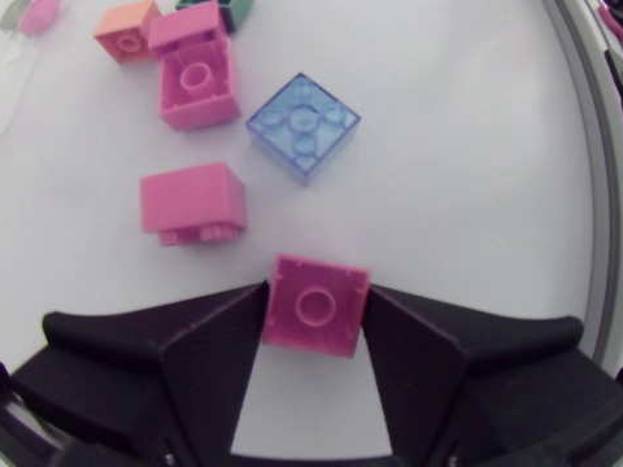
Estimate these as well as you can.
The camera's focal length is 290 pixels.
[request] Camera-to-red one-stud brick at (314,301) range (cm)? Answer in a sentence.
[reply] The red one-stud brick at (314,301) appears at a camera distance of 9.2 centimetres.
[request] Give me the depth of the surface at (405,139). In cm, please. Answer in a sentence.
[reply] Relative to the camera, the surface at (405,139) sits at a depth of 12.1 centimetres.
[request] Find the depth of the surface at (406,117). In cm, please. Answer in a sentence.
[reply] The depth of the surface at (406,117) is 12.1 centimetres.
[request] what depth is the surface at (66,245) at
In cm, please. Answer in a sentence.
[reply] The surface at (66,245) sits 11.4 centimetres from the camera.
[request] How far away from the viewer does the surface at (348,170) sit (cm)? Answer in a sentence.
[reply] The depth of the surface at (348,170) is 11.9 centimetres.
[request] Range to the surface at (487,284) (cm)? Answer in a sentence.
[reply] The distance between the lens and the surface at (487,284) is 11.9 centimetres.
